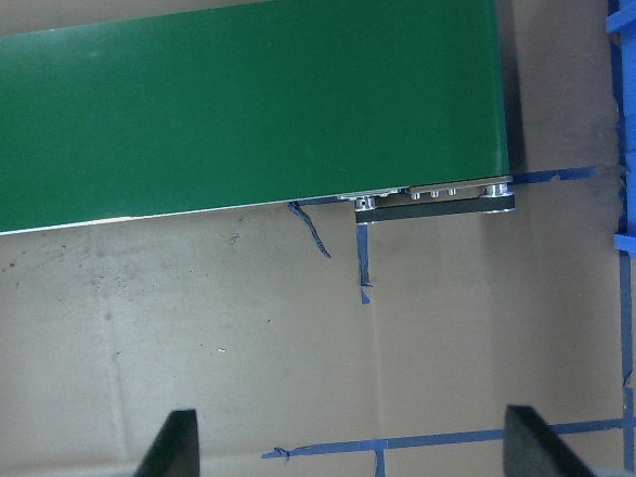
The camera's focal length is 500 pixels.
Input: What's the camera depth reading for the point at (497, 138), in m? A rough figure will do.
Output: 0.38m
Input: What's the camera depth reading for the point at (534, 343), in m? A rough figure will do.
Output: 0.47m
Input: What's the camera depth reading for the point at (134, 107), in m? A rough figure will do.
Output: 0.38m
